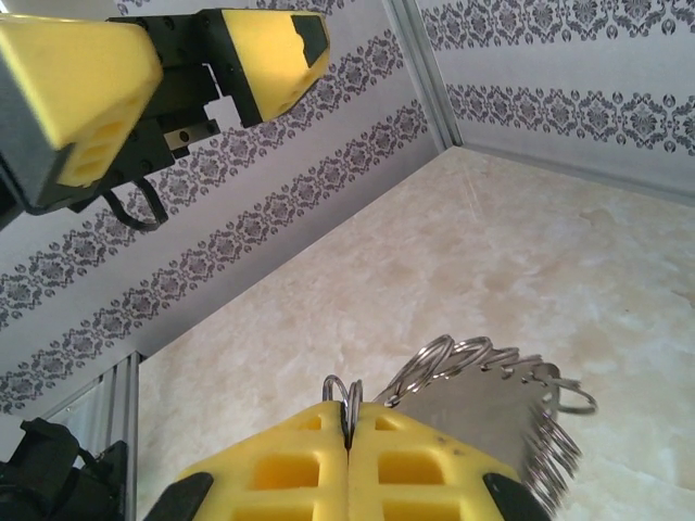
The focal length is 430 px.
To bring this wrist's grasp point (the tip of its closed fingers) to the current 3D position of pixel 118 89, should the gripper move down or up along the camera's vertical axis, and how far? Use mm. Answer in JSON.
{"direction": "up", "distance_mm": 86}

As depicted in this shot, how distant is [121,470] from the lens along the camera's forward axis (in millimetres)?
544

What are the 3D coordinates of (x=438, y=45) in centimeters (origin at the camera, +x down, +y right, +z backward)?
(-38.1, 15.6, -73.4)

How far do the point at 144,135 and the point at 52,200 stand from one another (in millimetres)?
65

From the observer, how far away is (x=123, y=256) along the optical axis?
27.87 inches

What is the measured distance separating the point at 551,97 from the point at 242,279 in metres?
0.591

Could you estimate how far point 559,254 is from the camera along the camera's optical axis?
49.7 cm

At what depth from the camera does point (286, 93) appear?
220mm

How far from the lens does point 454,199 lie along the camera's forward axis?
0.682m

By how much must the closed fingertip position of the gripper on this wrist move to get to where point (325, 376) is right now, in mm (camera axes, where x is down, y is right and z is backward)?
(100, -28, -428)

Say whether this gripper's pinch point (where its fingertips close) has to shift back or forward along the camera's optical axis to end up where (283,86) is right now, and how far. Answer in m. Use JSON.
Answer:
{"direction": "forward", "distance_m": 0.125}

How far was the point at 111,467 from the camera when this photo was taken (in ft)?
1.812

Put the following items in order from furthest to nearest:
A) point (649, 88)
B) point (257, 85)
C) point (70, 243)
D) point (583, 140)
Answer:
point (70, 243)
point (583, 140)
point (649, 88)
point (257, 85)

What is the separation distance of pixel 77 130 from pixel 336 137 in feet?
2.262

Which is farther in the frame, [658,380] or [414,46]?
[414,46]

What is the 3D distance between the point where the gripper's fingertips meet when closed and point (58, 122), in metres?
0.116

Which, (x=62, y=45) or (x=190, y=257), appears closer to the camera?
(x=62, y=45)

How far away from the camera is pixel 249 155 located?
73.1 centimetres

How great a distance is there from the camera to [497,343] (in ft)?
1.462

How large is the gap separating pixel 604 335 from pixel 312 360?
0.331 metres

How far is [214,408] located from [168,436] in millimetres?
72

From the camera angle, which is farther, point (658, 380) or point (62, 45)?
point (658, 380)

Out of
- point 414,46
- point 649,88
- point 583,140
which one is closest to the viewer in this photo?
point 649,88

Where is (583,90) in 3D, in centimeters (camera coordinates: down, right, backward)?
(-22.2, 30.0, -53.7)

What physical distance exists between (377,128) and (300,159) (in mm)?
161

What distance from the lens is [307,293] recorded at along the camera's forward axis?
671 millimetres

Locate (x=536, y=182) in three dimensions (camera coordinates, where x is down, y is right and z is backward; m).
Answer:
(-0.119, 0.274, -0.616)
